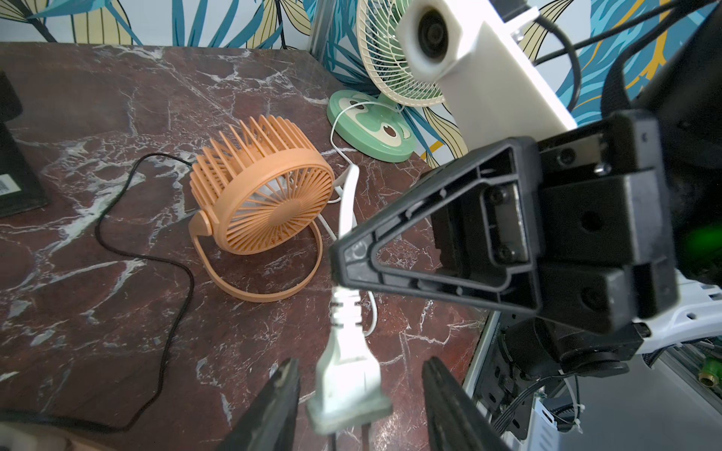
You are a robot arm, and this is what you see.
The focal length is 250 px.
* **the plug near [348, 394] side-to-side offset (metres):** left: 0.004
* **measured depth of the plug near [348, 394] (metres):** 0.083
